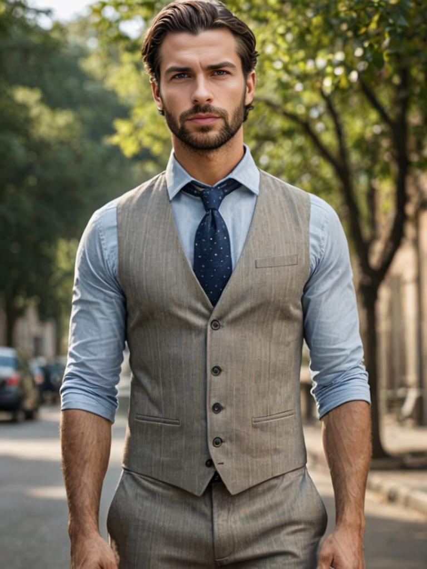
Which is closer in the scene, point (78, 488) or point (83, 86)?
point (78, 488)

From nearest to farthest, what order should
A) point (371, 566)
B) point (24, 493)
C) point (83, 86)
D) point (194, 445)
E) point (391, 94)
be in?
point (194, 445)
point (371, 566)
point (24, 493)
point (391, 94)
point (83, 86)

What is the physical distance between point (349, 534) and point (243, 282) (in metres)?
0.64

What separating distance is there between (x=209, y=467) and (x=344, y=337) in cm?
47

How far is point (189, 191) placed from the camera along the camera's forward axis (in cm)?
295

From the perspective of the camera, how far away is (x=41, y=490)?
13.1m

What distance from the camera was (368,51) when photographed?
7.16 metres

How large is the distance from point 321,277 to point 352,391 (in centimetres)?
29

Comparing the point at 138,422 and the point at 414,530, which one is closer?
the point at 138,422

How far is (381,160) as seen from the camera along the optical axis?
1620 cm

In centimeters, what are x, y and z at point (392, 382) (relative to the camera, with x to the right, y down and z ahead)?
(449, 245, 2909)

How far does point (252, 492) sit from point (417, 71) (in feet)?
36.9

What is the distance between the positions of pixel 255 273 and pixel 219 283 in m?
0.09

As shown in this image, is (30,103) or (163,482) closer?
(163,482)

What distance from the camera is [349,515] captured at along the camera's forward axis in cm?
268

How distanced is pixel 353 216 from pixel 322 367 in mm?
13400

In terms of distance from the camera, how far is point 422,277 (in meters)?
25.5

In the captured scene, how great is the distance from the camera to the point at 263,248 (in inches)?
111

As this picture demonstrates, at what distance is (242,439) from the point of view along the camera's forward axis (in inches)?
108

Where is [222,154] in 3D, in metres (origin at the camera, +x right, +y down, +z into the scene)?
(0.02, -0.33, 2.91)

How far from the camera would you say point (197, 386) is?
9.00ft

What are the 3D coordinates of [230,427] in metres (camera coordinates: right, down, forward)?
(0.04, 0.34, 2.73)

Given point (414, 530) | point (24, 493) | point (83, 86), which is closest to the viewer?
point (414, 530)
